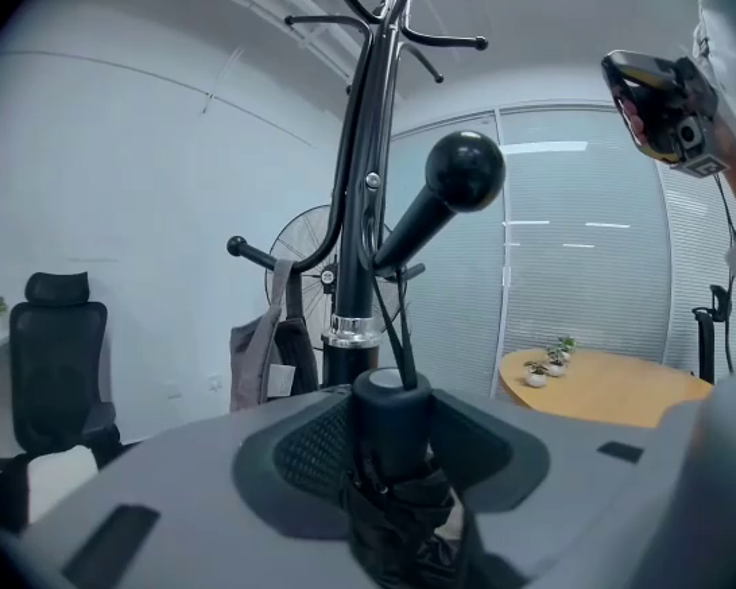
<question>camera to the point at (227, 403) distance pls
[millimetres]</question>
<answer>I'd estimate 1102 mm.</answer>
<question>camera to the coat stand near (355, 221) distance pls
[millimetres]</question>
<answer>I'd estimate 155 mm.</answer>
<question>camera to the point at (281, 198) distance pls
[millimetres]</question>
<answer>I'd estimate 1349 mm.</answer>
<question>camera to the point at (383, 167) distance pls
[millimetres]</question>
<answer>I'd estimate 158 mm.</answer>
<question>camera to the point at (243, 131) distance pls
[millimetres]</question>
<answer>I'd estimate 1047 mm.</answer>
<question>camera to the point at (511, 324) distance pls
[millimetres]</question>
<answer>I'd estimate 1062 mm.</answer>
